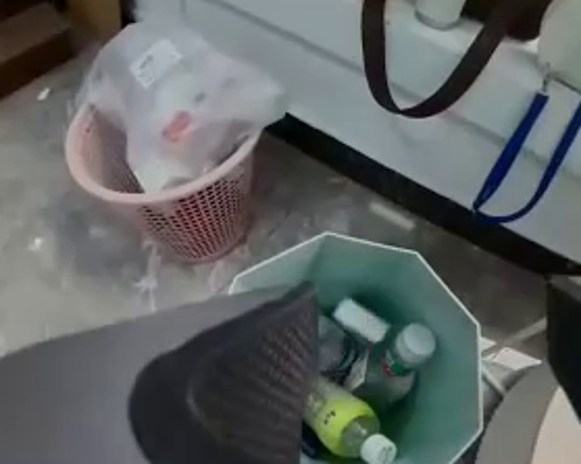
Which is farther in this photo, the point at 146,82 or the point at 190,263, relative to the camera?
the point at 190,263

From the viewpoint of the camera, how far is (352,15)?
381mm

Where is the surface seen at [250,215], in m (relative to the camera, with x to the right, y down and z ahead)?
(-0.079, -0.032, 0.680)

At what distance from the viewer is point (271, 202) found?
2.250 feet

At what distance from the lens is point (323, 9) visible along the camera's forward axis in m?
0.406

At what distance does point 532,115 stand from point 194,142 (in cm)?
42.6

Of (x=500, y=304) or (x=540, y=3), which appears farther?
(x=500, y=304)

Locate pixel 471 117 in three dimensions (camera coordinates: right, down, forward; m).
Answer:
(0.245, -0.154, 0.367)

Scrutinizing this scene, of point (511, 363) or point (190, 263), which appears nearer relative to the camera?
point (511, 363)

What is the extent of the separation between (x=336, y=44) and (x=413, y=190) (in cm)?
31.5

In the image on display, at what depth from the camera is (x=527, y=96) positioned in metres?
0.289

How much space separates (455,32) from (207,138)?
363mm

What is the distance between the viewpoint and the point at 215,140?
0.400 meters

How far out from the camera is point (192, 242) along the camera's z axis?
53.2 centimetres

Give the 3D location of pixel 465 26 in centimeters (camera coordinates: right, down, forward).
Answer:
(23.7, -30.0, 34.2)

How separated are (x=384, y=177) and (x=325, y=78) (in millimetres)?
233

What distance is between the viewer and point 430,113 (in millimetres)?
344

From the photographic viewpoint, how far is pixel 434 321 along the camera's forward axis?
0.312 m

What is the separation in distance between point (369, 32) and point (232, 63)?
190mm

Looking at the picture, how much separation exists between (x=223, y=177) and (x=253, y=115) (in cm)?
8.5

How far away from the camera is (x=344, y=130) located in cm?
57.8
